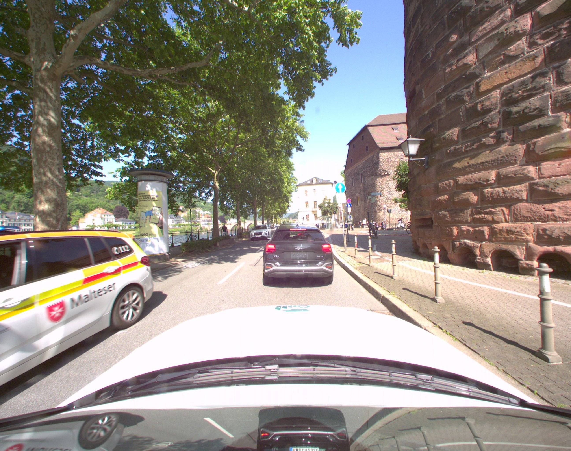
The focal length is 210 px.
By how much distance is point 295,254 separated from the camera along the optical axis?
506 cm

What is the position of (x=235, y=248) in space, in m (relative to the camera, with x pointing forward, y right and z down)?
(15.24, -3.85, 1.71)

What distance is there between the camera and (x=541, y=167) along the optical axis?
4.29 meters

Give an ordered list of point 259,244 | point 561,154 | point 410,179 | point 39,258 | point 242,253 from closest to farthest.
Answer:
point 39,258, point 561,154, point 410,179, point 242,253, point 259,244

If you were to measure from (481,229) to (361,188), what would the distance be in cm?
4312

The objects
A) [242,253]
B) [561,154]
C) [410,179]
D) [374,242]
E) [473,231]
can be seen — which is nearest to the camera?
[561,154]

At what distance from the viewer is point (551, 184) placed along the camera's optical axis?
4171 millimetres

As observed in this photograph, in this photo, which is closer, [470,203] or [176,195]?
[470,203]

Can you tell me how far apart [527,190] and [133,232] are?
7986mm

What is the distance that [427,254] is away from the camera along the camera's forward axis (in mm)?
7236

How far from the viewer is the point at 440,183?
6.07 m

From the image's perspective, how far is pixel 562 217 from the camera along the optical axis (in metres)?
4.12

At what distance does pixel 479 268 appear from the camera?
5.30m

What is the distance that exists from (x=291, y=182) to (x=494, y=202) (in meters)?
35.7

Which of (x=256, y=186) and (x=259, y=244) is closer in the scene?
(x=259, y=244)

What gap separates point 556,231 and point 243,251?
1198 centimetres

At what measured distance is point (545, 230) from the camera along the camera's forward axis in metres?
4.24

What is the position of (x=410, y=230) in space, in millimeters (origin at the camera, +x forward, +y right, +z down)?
(8171, 4639, 241)

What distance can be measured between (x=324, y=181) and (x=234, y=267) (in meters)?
64.9

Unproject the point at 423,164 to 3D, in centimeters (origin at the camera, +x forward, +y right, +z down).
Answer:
(664, 416, -183)

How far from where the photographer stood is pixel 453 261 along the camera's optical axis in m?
5.93

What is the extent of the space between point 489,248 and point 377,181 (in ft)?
123

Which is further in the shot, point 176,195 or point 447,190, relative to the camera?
point 176,195
